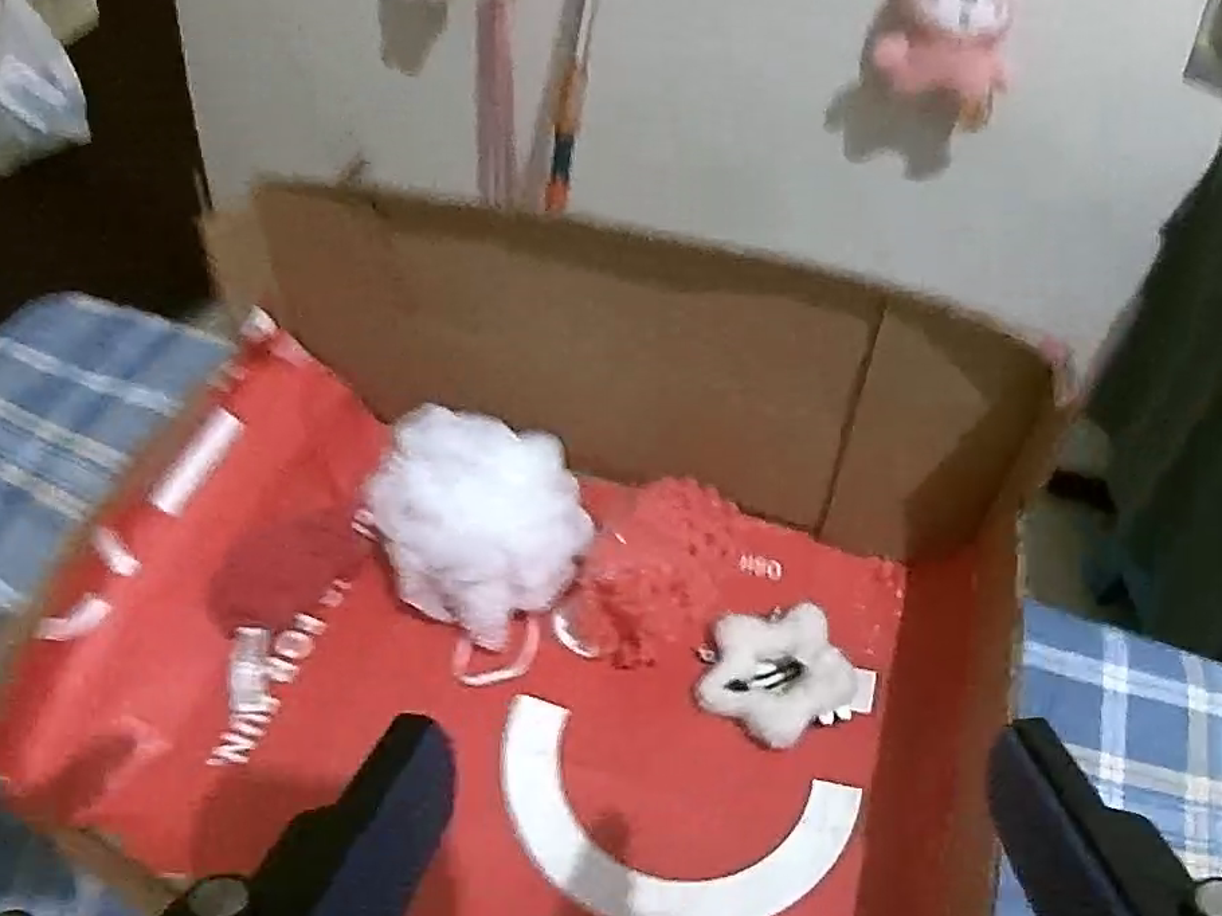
**Question:** How far back from the lens is the white fluffy star-shaped clip located at (778, 673) (meters)?
**Answer:** 0.326

**Question:** Not the length, the width: how wide is the white fluffy star-shaped clip located at (778, 673) (meters)?
**Answer:** 0.057

